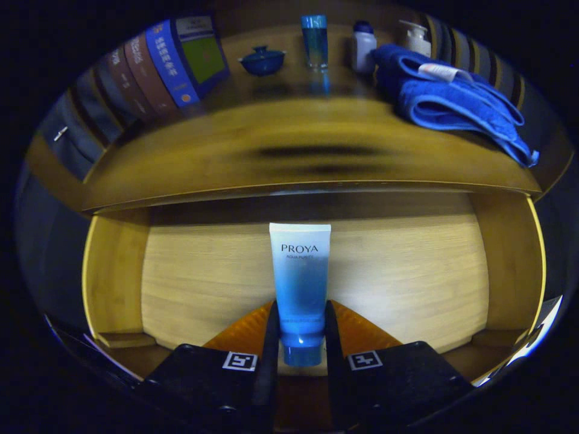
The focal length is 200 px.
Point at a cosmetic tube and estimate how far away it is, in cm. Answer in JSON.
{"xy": [300, 283], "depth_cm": 11.3}
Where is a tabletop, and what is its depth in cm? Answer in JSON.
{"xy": [251, 157], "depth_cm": 12.0}
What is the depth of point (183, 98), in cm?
17.9
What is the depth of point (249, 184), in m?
0.109
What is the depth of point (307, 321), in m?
0.114
